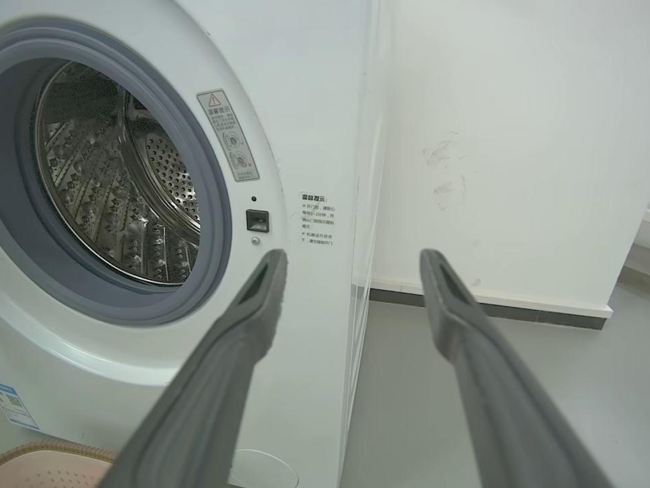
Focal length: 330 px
which one is more distant the spot at 594,175 or the spot at 587,289
Tell me briefly.
The spot at 587,289 is the farther one.
Figure out whether the spot at 41,158 or the spot at 170,159 is nearer the camera. Tell me briefly.
That's the spot at 41,158.
Quick sanity check: the spot at 193,34 more than 60 centimetres out from the camera? True or false?
false
is the spot at 434,52 more distant from the lens than the spot at 213,153
True or false?
true
